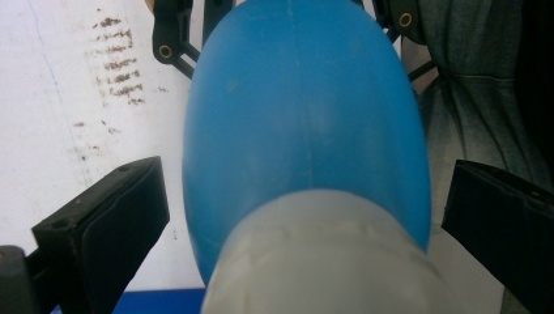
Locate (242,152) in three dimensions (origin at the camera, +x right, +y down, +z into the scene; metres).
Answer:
(-0.009, -0.001, 0.075)

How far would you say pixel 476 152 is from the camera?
1.194 ft

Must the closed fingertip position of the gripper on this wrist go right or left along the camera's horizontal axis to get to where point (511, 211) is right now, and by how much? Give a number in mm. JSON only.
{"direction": "right", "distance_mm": 48}

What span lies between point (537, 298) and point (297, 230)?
5.8cm

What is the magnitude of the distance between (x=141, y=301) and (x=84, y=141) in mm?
168

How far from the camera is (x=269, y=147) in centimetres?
7.3

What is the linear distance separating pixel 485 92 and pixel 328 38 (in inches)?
14.62

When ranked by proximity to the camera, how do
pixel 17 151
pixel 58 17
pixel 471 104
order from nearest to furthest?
pixel 58 17 → pixel 17 151 → pixel 471 104

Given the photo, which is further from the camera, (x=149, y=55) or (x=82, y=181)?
(x=82, y=181)

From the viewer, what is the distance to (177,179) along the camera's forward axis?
26.7 centimetres

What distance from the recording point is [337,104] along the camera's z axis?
0.07 m

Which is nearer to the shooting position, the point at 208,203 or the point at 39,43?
the point at 208,203

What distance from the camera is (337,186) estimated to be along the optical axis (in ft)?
0.24

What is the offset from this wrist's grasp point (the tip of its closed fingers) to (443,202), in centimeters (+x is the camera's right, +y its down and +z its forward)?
(21.1, 5.2, 26.2)

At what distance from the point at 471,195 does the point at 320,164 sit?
0.05 metres

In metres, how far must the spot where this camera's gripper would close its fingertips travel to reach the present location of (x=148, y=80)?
0.19

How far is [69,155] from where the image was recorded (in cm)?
26.4

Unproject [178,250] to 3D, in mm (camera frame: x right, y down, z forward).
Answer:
(-101, 95, 288)

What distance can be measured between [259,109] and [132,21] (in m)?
0.22

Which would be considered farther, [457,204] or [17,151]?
[17,151]

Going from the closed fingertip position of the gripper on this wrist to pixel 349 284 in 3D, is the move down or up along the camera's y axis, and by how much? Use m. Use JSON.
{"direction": "down", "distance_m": 0.017}

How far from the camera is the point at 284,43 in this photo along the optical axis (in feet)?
0.26

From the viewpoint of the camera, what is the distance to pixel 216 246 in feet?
0.25

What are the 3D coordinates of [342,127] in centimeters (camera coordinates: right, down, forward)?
(1.7, -0.8, 7.2)

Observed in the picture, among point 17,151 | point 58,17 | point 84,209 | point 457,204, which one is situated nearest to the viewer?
point 84,209

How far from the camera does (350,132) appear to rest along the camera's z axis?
0.236 ft

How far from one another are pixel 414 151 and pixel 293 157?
33 mm
